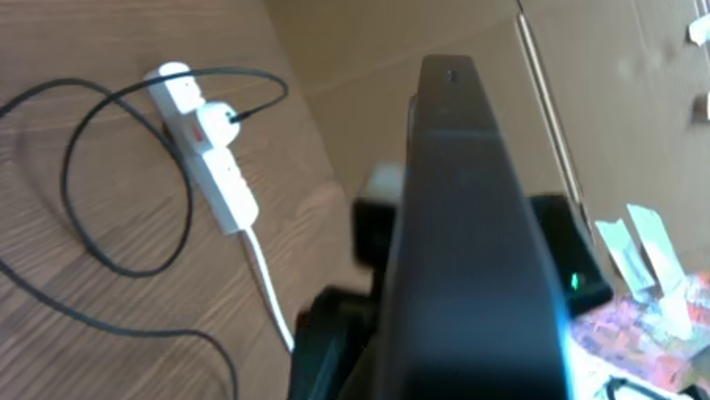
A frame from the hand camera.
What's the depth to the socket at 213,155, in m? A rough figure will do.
Approximately 0.61 meters.
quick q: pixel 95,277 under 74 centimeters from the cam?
Yes
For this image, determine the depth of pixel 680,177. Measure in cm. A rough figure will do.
Roughly 90 centimeters.
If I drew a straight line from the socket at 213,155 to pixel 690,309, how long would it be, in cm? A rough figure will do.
Approximately 97 centimeters.
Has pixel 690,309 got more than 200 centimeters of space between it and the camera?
No
